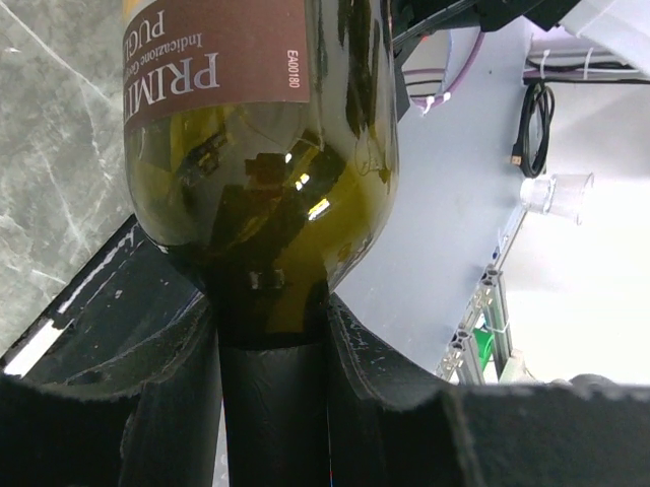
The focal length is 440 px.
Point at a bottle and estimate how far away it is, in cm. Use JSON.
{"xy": [262, 139], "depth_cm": 9.2}
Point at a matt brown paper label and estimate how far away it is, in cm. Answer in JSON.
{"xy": [214, 51], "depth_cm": 9.2}
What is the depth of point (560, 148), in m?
0.937
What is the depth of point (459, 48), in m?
0.469
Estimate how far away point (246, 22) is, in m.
0.091
